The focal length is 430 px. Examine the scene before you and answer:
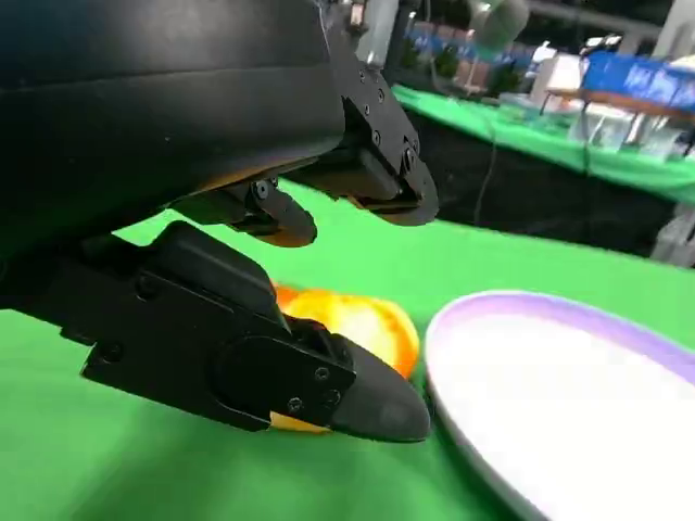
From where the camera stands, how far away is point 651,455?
207 millimetres

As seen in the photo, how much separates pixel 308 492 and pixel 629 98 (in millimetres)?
1007

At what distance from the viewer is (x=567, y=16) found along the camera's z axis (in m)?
4.637

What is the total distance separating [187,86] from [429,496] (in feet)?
0.546

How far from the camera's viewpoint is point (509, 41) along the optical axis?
144.1 cm

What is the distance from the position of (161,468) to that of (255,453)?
0.035m

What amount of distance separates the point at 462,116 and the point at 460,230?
0.420 m

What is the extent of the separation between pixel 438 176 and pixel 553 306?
585mm

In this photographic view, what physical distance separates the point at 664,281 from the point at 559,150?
0.424 meters

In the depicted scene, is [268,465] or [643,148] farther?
[643,148]

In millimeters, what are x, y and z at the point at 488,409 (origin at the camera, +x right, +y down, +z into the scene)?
(68, 76, 217)

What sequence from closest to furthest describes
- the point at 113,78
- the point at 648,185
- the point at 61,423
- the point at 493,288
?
the point at 113,78 < the point at 61,423 < the point at 493,288 < the point at 648,185

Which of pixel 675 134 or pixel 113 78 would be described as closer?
pixel 113 78

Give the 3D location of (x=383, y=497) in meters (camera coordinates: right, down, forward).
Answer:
(0.012, 0.090, 0.162)

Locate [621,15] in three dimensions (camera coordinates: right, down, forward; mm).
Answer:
(2949, -2724, 4647)

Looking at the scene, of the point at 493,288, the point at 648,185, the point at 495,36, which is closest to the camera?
the point at 493,288

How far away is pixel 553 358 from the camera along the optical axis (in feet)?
0.888

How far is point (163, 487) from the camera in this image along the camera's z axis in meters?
0.150

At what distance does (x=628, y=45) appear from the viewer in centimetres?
470.1

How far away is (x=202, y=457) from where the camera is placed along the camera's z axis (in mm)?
163

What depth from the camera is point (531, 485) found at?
179 mm

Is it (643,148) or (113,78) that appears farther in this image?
(643,148)

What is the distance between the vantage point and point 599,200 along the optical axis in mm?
836
